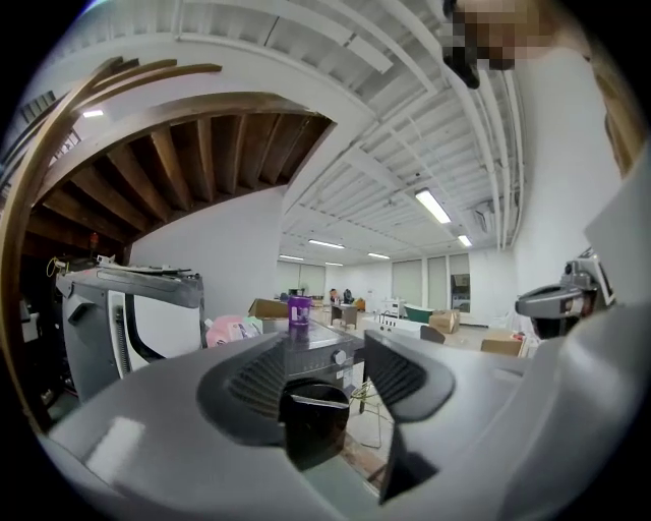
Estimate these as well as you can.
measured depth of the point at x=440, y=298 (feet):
15.3
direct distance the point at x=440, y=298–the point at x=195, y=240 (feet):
21.5
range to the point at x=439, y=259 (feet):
16.0
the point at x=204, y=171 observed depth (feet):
3.1
